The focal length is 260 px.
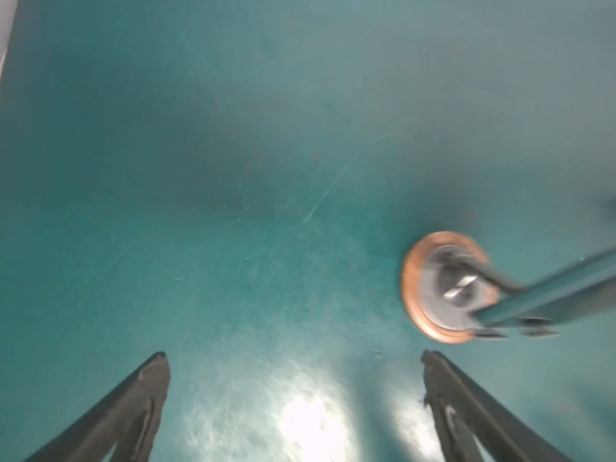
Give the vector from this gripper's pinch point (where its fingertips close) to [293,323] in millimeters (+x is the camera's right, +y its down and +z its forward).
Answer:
(-8, 22, 119)

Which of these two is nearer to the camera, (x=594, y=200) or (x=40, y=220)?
(x=40, y=220)

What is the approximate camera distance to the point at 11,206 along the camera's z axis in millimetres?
175

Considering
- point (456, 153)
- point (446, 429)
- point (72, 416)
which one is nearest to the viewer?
point (446, 429)

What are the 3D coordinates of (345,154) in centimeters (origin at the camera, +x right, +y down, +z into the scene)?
(3.4, -6.6, 23.9)

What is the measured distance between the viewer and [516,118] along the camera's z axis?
0.29 m

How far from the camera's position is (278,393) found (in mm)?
206

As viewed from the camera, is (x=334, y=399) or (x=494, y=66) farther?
(x=494, y=66)

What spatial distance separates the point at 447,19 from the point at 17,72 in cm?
39.6

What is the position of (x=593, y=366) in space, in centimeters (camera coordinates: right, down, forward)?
(29.2, 13.0, 28.1)

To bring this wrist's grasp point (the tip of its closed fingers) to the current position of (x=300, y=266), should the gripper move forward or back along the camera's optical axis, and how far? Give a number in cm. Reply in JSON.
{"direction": "forward", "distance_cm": 12.5}

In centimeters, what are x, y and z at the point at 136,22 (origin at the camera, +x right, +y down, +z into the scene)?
(-14.3, -16.2, 20.6)

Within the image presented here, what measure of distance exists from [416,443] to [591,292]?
0.571ft

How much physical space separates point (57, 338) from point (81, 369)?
26 mm

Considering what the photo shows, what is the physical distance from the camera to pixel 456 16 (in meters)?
0.28

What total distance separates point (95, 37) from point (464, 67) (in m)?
0.35

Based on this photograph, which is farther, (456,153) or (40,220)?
(456,153)

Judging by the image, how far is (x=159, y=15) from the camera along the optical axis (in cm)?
21.1

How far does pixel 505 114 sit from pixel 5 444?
1.631ft

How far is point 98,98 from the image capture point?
195 millimetres

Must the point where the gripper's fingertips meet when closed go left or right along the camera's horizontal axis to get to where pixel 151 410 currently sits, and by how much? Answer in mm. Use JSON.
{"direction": "left", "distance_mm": 46}

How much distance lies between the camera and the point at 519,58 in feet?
0.98

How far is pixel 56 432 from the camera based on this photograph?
170mm

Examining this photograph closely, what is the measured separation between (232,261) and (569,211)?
0.36 metres

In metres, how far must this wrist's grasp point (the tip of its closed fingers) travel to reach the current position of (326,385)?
0.14

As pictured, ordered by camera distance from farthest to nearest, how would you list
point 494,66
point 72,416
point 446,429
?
point 494,66, point 72,416, point 446,429

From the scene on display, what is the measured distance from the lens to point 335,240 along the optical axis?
22.9cm
